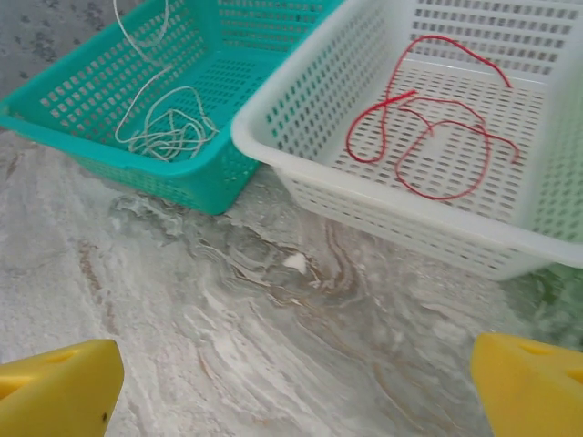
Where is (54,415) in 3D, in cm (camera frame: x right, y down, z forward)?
(-4.7, 3.9, 7.0)

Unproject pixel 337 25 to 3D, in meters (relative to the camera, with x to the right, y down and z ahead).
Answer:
(0.045, -0.194, 0.355)

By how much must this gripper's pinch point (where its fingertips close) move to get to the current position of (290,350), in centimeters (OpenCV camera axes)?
(-0.3, 6.4, 17.6)

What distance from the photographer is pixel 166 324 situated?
0.972ft

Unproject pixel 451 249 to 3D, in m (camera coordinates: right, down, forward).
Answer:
(0.114, 0.022, 0.254)

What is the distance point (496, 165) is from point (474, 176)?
1.14 inches

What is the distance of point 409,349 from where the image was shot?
258mm

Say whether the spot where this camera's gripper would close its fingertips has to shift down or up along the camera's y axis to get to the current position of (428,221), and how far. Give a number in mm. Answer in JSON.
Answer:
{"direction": "up", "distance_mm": 34}

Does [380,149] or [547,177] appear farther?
[380,149]

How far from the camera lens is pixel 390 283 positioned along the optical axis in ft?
0.954

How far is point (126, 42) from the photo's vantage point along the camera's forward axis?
0.444 metres

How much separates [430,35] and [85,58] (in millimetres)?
402

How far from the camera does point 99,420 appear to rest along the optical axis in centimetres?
8.5

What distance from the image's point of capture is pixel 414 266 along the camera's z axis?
297mm

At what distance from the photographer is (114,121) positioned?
17.55 inches

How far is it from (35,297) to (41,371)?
0.322m

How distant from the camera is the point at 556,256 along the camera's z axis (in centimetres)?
17.5

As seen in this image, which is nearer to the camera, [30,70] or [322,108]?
[322,108]

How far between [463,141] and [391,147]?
7.3cm

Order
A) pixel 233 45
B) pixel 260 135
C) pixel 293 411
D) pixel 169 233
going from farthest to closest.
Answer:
pixel 233 45, pixel 169 233, pixel 260 135, pixel 293 411

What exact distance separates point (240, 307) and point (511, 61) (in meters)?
0.405

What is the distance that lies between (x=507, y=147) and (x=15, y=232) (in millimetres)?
526

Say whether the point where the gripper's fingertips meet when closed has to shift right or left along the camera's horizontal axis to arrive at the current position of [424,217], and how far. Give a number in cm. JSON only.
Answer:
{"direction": "right", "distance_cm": 7.2}

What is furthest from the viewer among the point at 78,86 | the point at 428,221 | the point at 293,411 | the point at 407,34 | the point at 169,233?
the point at 407,34

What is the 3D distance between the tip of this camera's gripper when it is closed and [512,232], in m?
0.149

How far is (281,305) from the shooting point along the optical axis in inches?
11.52

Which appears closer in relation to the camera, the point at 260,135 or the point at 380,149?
the point at 260,135
